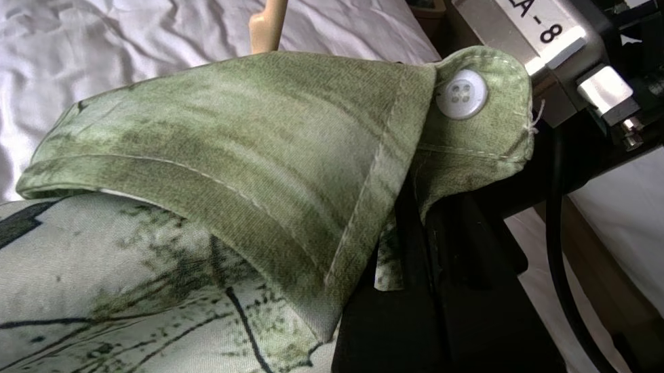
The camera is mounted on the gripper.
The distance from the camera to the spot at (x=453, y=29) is 134 centimeters.
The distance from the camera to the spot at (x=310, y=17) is 65 centimeters.
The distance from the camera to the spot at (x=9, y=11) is 52 centimeters.
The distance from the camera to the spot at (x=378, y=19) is 69 centimeters.
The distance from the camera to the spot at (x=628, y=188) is 92 centimeters.
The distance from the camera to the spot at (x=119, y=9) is 56 centimeters.
